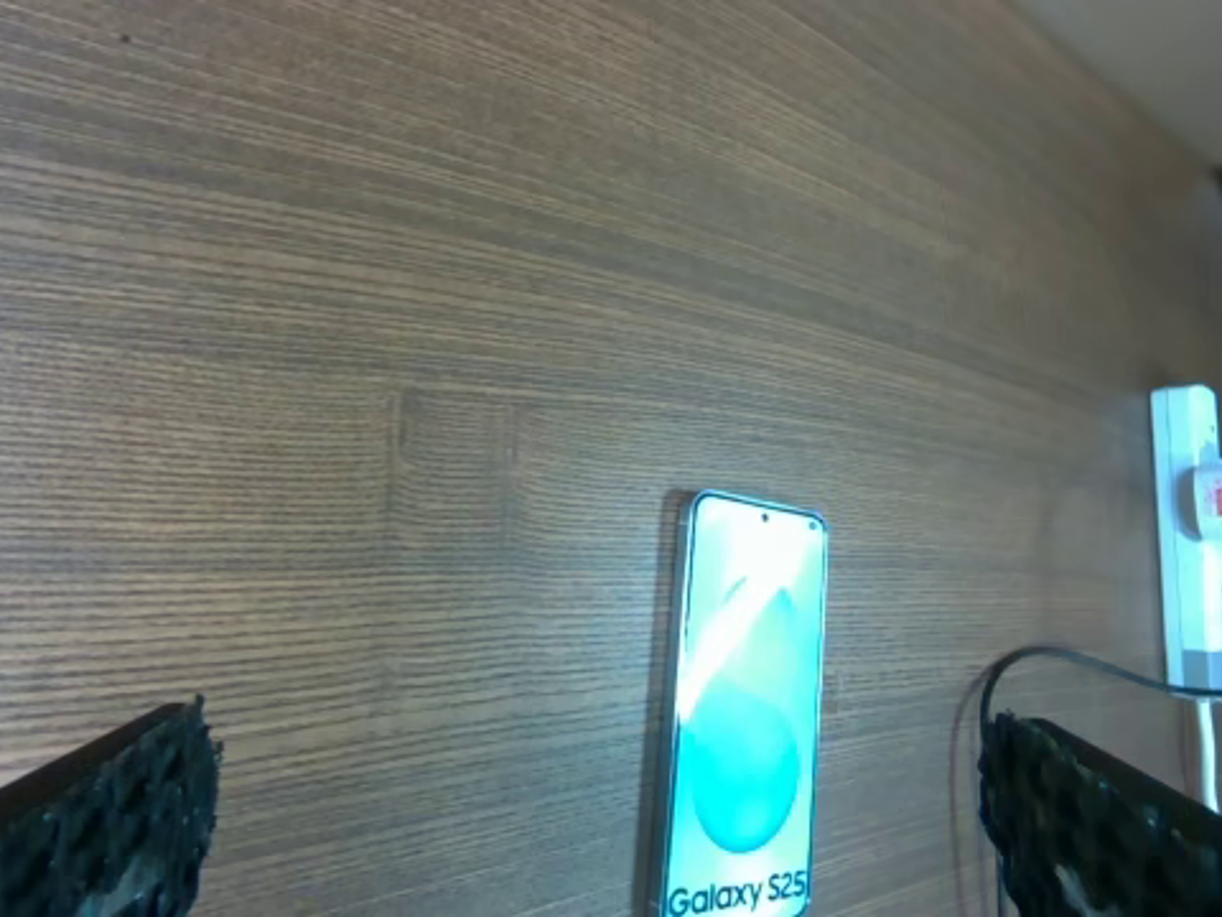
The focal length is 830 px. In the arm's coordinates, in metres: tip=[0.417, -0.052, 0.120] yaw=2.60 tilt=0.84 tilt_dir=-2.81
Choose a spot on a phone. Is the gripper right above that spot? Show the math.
Phone: pixel (752, 564)
Spot straight below the gripper: (288, 662)
Error right in the image ~ 0.154 m
Error up in the image ~ 0.029 m
Image right, in the arm's axes = (cos(yaw), sin(yaw)) = (cos(2.60), sin(2.60)) = (-0.857, 0.516)
Image up, in the arm's axes = (-sin(yaw), cos(yaw)) = (-0.516, -0.857)
Move = error right * image right + error up * image up = 0.154 * (-0.857, 0.516) + 0.029 * (-0.516, -0.857) = (-0.147, 0.055) m
New position = tip + move = (0.417, -0.052) + (-0.147, 0.055) = (0.270, 0.003) m
Length of the move = sqrt((-0.147)**2 + 0.055**2) = 0.157 m
Lined up (within 0.02 m)? 0.157 >= 0.02, so no
